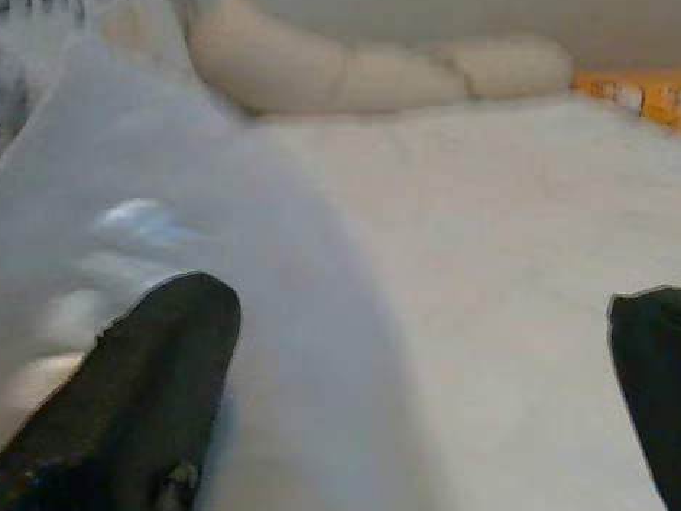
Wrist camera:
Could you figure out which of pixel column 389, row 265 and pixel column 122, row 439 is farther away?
pixel column 389, row 265
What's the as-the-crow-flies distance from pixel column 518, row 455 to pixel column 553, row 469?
approx. 2.2 centimeters
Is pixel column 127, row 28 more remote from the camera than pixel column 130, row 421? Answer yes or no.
yes
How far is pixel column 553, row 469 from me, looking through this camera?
approx. 33.8 centimeters
